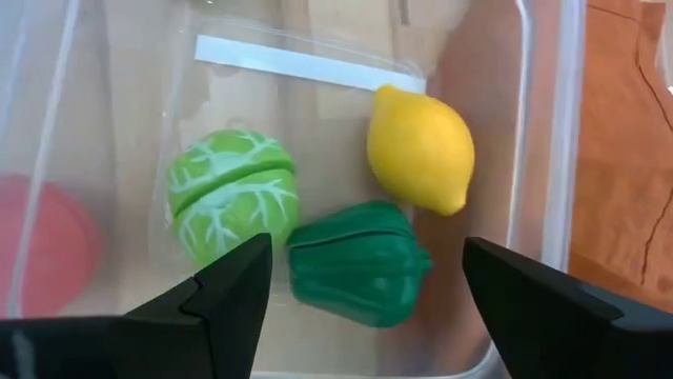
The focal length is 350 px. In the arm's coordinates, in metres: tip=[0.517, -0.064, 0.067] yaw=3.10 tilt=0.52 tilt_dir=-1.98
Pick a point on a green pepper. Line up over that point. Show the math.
Green pepper: pixel (361, 263)
Where the gripper would land: (353, 249)
Gap right in the picture ≈ 0.003 m
Gap up in the picture ≈ -0.005 m
Picture right, in the arm's axes = (cos(yaw), sin(yaw)) = (cos(3.10), sin(3.10)) = (-0.999, 0.042)
Picture up, in the arm's axes = (-sin(yaw), cos(yaw)) = (-0.042, -0.999)
Move = gap right · picture right + gap up · picture up = 0.003 · (-0.999, 0.042) + (-0.005) · (-0.042, -0.999) = (-0.003, 0.005) m
Goal = tip + move = (0.517, -0.064) + (-0.003, 0.005) = (0.514, -0.059) m
Length of the move = √((-0.003)² + 0.005²) = 0.006 m
Lined up before the move (within 0.02 m)? 0.006 < 0.02, so yes
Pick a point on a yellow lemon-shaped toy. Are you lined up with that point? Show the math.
Yellow lemon-shaped toy: pixel (419, 138)
Where the gripper would land: (353, 249)
Gap right in the picture ≈ 0.026 m
Gap up in the picture ≈ 0.043 m
Picture right, in the arm's axes = (cos(yaw), sin(yaw)) = (cos(3.10), sin(3.10)) = (-0.999, 0.042)
Picture up, in the arm's axes = (-sin(yaw), cos(yaw)) = (-0.042, -0.999)
Move = gap right · picture right + gap up · picture up = 0.026 · (-0.999, 0.042) + 0.043 · (-0.042, -0.999) = (-0.028, -0.042) m
Goal = tip + move = (0.517, -0.064) + (-0.028, -0.042) = (0.489, -0.106) m
Length of the move = √((-0.028)² + (-0.042)²) = 0.050 m
Lined up (within 0.02 m)? 0.050 ≥ 0.02, so no
